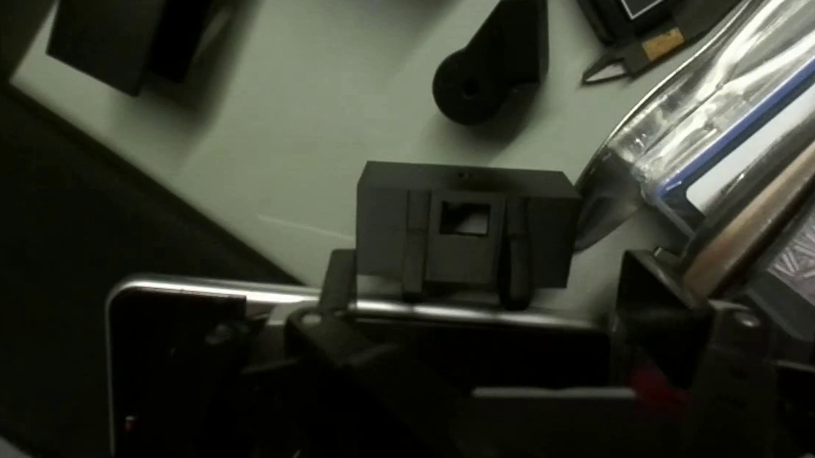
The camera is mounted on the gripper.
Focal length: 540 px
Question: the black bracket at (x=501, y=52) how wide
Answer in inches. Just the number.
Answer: 1.0

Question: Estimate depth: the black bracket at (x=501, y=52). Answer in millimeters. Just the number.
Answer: 163

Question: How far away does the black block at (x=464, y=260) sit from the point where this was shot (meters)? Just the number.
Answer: 0.159

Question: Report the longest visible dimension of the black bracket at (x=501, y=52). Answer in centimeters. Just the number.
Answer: 4.5

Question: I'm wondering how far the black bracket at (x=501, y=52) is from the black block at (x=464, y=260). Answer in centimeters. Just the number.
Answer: 6.4

